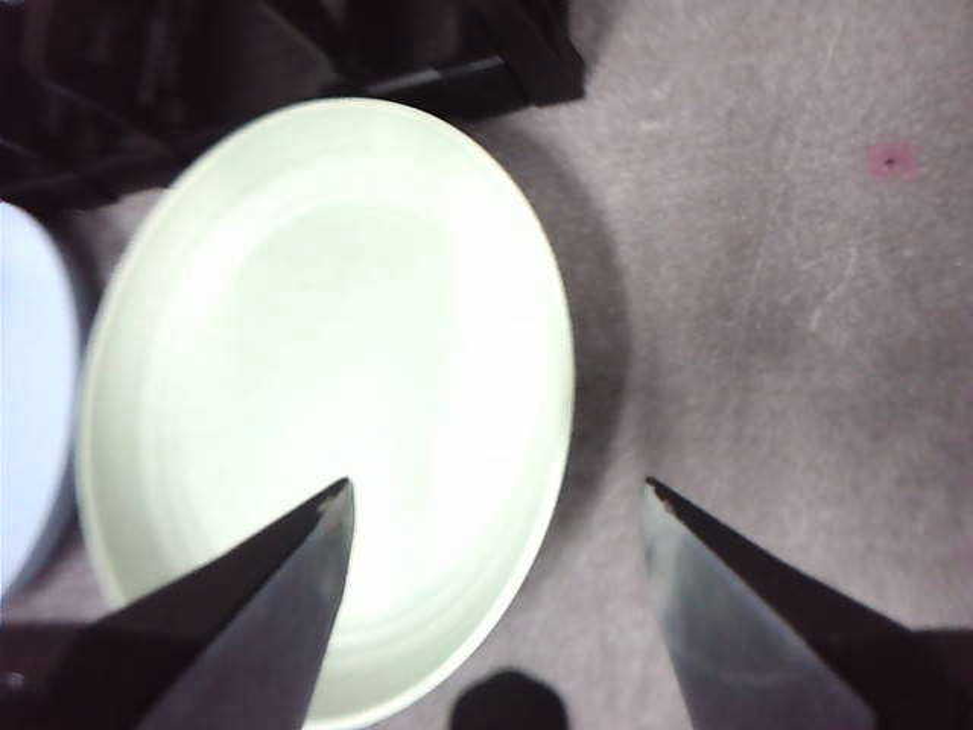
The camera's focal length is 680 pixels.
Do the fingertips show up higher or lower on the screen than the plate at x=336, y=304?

lower

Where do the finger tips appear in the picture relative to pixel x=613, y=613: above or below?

above

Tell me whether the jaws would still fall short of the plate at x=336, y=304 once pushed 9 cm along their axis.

yep

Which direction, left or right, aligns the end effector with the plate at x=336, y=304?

left

